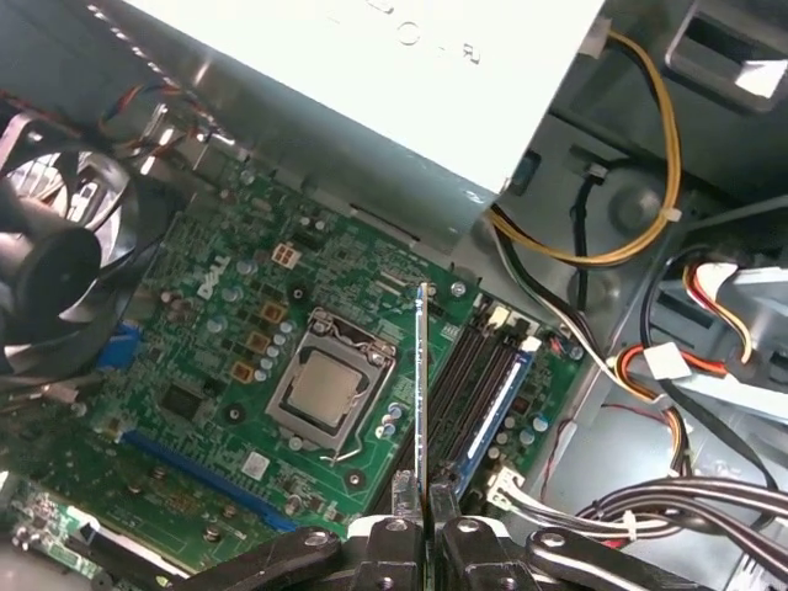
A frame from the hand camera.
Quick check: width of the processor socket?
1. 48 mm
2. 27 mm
1
